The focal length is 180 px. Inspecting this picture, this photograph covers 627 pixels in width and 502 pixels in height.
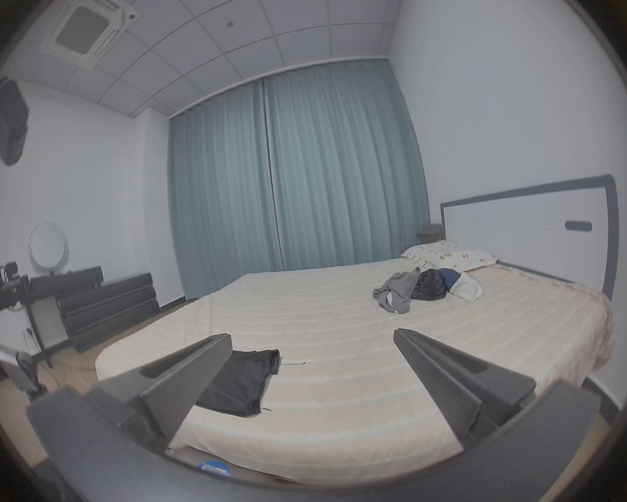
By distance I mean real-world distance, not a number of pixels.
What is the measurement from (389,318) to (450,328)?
0.218 metres

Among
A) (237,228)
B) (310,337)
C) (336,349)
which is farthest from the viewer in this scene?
(237,228)

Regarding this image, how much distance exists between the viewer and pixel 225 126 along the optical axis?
1.840 m

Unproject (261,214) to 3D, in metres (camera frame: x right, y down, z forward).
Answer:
(-0.579, -0.401, 1.921)

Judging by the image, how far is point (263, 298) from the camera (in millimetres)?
999

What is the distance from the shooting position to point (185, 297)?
2.235 meters

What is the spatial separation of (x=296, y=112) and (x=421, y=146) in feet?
4.749

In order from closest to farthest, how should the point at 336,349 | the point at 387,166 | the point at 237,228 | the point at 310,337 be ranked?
the point at 336,349 → the point at 310,337 → the point at 387,166 → the point at 237,228

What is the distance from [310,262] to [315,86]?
2.119 m

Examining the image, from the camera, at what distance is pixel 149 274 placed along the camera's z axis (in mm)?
1748

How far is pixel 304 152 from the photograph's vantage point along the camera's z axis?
178.5 cm

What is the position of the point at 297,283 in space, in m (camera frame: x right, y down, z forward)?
(-0.111, 0.231, 1.246)

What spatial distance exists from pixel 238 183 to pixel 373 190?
4.980 ft

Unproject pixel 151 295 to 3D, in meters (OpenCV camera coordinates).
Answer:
(-2.032, 0.578, 1.714)

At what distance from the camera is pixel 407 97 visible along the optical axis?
1.490 meters

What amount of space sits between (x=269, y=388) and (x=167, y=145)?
3275mm

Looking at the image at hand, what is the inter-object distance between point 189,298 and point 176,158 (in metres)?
2.063

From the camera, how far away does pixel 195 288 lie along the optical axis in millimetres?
2183

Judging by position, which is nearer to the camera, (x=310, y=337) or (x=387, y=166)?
(x=310, y=337)

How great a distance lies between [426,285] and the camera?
715mm

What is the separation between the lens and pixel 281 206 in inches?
74.33

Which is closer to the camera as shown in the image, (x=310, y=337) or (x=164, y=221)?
(x=310, y=337)

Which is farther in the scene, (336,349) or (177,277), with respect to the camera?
(177,277)
